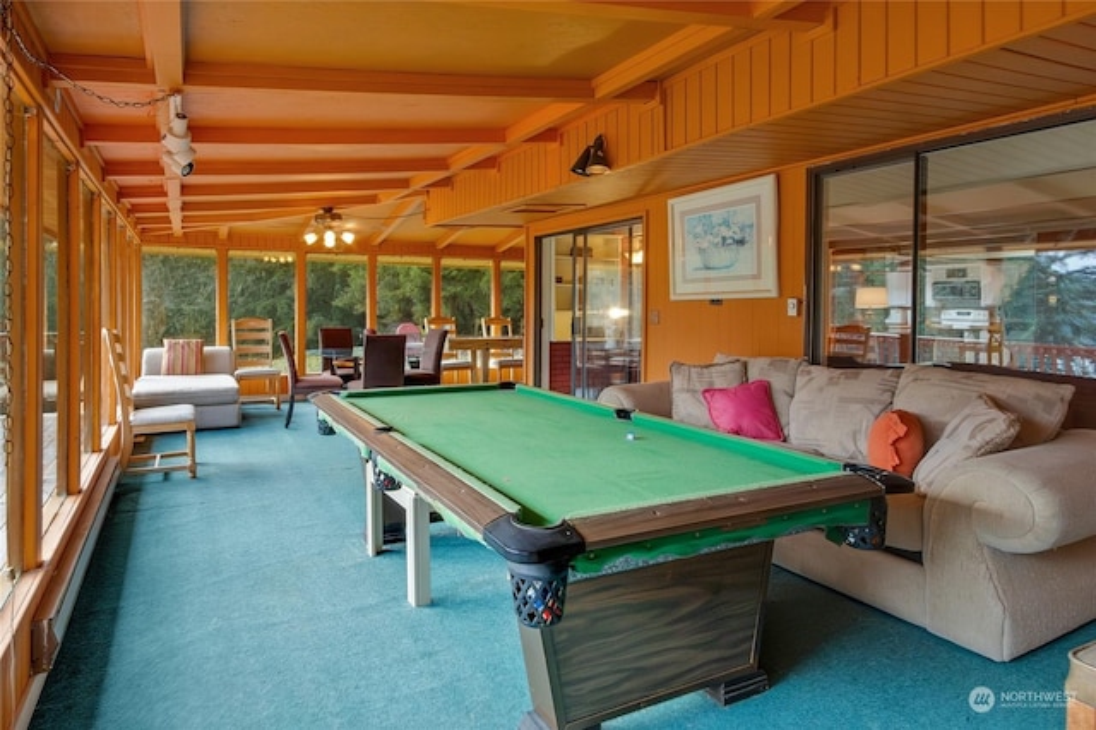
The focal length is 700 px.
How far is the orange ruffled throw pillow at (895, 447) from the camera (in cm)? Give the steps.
Edges: (900, 409), (901, 475)
Actual size ≈ 28.6 cm
Size in pixels = √((901 - 900)² + (475 - 409)²) = 66 px
Depth = focal length × actual size / size in pixels = 700 × 28.6 / 66 = 303.3 cm
